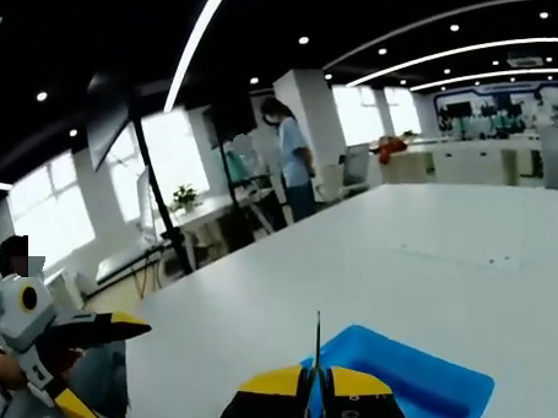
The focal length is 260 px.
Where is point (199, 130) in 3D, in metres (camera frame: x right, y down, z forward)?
(-1.467, -1.443, 4.437)

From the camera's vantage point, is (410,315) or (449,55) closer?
(410,315)

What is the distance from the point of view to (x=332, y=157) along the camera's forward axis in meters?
4.341

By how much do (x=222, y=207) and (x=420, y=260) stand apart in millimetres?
1901

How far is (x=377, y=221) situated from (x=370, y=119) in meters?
5.579

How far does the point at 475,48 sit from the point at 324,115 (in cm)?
315.5

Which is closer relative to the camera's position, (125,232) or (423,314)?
(423,314)

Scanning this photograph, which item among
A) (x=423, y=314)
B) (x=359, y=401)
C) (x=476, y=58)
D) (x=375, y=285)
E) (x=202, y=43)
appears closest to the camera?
(x=359, y=401)

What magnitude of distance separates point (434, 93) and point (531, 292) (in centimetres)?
654.4

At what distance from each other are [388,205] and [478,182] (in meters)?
1.906

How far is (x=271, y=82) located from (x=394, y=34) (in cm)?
243.0

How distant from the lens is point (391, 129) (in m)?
5.470

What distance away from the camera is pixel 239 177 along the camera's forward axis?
6.318ft

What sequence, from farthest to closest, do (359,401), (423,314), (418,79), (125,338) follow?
(418,79) > (423,314) > (125,338) > (359,401)

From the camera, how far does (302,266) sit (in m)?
0.563

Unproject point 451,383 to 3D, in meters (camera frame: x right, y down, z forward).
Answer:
(0.142, 0.144, 0.144)

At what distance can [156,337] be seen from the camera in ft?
1.413

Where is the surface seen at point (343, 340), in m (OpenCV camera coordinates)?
(0.066, 0.137, 0.241)

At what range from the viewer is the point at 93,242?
11.762 ft

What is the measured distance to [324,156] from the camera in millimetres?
4242

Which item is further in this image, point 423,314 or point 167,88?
point 167,88

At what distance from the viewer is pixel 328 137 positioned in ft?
13.993

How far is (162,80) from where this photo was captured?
127.41 inches
